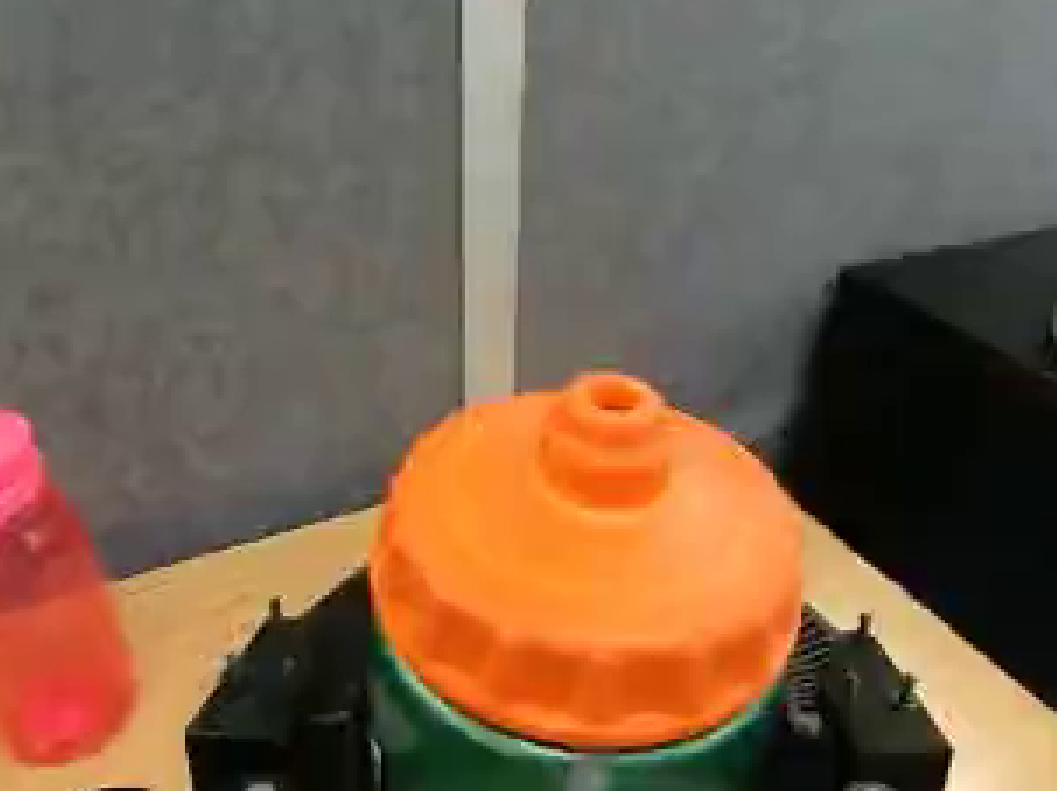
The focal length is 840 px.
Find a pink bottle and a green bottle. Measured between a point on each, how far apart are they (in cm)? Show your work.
Pink bottle: pixel (1, 561), depth ~ 33.8 cm
Green bottle: pixel (586, 558), depth ~ 11.5 cm
Gap across the image ~ 23.3 cm
Depth gap = 33.8 - 11.5 = 22.3 cm
Straight-line distance = sqrt(gap across the image**2 + depth gap**2) = sqrt(23.3**2 + 22.3**2) = 32.3 cm
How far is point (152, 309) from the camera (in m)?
0.474
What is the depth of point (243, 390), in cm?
52.6
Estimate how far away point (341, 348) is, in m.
0.548
